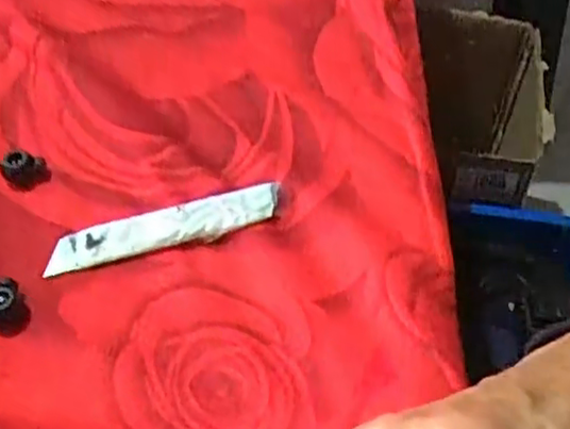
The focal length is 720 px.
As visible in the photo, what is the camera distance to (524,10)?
1.147 m

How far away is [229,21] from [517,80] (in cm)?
52.8

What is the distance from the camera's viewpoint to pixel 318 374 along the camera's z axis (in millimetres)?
276

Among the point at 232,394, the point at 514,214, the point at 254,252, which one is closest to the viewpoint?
the point at 232,394

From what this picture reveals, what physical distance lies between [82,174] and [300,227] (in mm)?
106

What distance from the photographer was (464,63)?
2.698 ft

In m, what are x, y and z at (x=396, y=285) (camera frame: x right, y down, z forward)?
(0.046, 0.030, 0.301)

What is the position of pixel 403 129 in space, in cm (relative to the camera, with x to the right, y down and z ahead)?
(5.9, -4.2, 36.2)

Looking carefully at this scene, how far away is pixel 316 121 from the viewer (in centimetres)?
36.4

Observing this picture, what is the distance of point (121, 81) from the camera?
1.222ft

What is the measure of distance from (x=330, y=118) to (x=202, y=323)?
133 millimetres

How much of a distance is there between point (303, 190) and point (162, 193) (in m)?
0.065

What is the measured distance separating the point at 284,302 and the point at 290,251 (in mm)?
27

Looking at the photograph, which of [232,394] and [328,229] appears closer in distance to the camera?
[232,394]

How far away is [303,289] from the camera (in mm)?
298

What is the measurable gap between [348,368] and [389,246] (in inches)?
2.45

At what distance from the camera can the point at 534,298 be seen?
0.695 metres

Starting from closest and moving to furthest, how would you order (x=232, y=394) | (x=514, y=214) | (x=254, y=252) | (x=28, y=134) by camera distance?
1. (x=232, y=394)
2. (x=254, y=252)
3. (x=28, y=134)
4. (x=514, y=214)

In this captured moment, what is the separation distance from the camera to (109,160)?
342 mm

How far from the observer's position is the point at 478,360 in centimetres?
73.1

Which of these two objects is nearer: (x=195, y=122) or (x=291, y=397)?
(x=291, y=397)

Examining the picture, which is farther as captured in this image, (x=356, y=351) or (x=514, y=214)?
(x=514, y=214)

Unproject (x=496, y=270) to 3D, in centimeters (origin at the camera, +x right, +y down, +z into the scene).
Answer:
(20.2, 5.4, 69.1)
